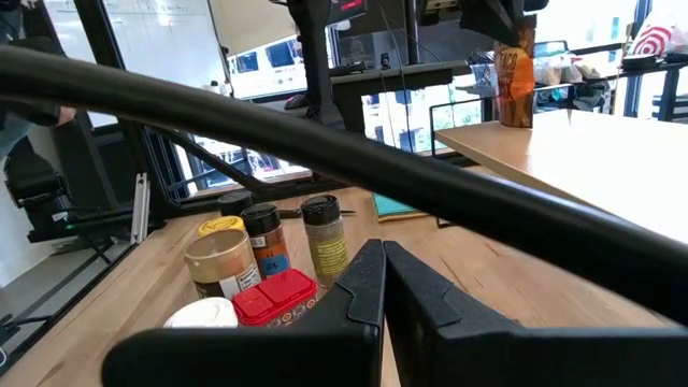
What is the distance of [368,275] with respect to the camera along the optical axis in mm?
79

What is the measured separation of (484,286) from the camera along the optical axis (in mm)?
378

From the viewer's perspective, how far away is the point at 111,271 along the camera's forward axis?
1.834 feet

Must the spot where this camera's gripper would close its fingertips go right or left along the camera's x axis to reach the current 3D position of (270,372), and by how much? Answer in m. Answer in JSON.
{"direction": "left", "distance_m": 0.019}

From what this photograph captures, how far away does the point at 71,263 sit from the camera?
2794mm

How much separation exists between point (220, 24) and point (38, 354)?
3153 mm

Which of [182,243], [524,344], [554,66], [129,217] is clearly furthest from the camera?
[554,66]

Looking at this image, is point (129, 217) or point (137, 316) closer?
point (137, 316)

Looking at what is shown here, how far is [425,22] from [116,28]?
0.565m

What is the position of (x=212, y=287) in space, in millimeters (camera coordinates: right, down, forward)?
(-123, 83, 310)

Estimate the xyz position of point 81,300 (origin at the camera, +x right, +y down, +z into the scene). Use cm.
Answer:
(-37.9, 14.9, 48.6)

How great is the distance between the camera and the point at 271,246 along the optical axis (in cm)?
40.7

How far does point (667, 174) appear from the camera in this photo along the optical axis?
230mm

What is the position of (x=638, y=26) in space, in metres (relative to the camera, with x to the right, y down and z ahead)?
(2.119, -1.238, 2.536)

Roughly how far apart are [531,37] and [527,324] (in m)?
0.303

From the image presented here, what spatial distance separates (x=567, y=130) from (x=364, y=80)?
830 millimetres

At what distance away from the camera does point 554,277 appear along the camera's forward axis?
14.75 inches

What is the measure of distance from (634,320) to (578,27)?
132.90 inches

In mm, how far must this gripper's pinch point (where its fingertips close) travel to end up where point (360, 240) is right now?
416

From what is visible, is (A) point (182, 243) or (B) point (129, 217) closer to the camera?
(A) point (182, 243)

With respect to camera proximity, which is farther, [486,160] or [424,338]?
[486,160]

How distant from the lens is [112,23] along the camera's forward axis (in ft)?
2.054

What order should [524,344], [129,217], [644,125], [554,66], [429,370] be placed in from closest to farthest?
1. [524,344]
2. [429,370]
3. [644,125]
4. [129,217]
5. [554,66]

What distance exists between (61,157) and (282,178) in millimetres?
2493

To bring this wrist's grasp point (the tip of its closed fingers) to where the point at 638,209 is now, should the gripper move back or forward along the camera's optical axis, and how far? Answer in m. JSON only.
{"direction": "forward", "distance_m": 0.084}

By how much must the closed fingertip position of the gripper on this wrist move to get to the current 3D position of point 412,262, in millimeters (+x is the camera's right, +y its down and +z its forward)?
(5, -1, -22)

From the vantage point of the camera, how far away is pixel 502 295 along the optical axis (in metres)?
0.361
